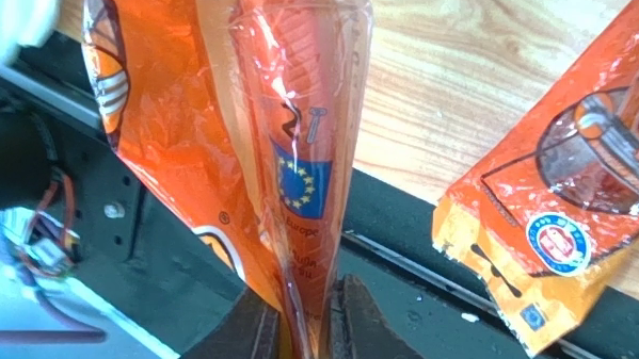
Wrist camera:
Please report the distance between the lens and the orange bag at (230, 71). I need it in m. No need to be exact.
0.11 metres.
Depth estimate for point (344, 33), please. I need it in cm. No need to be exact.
12 centimetres.
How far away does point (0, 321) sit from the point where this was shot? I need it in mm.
532 millimetres.
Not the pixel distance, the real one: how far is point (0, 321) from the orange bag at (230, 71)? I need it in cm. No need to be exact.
50 centimetres.
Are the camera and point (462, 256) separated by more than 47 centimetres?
No.
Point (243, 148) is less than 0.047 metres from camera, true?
No.
